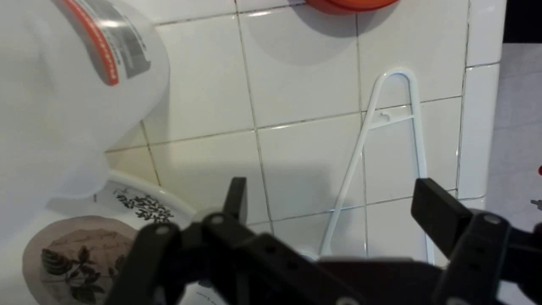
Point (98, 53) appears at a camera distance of 6.2 inches.
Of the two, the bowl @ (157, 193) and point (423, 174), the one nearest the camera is the bowl @ (157, 193).
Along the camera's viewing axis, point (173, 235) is 4.1 inches out.
